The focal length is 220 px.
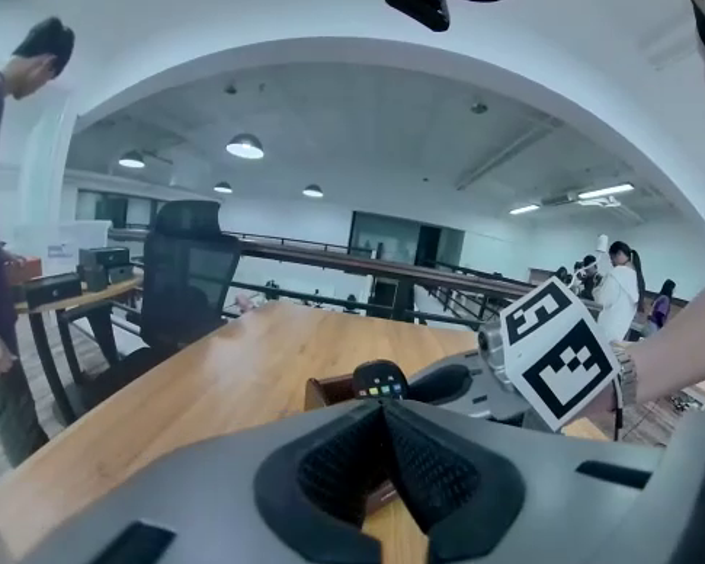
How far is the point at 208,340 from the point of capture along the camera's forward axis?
1.823 feet

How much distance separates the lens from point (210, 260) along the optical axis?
0.914m

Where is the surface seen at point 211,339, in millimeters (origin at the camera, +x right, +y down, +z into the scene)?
(-401, 157, 565)

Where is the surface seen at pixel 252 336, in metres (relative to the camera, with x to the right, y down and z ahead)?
(-0.302, 0.160, 0.627)

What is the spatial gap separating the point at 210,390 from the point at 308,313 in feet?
1.727

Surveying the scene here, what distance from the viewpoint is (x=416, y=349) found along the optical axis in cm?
68.9

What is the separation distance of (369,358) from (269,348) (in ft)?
0.922

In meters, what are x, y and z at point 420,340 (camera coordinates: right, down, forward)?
(0.250, 0.219, 0.765)

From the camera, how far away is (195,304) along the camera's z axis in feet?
2.966

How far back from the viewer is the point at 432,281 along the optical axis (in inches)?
41.24

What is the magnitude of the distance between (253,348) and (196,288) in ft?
1.870

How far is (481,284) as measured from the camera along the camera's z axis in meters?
1.017

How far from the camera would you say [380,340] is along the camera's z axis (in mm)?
723

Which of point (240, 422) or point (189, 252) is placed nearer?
point (240, 422)

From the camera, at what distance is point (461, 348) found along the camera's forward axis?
73.6 centimetres

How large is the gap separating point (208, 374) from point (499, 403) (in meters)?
0.534

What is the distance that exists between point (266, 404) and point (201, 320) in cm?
75.0

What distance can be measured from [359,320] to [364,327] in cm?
7.3

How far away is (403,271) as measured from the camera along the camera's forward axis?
105.3cm
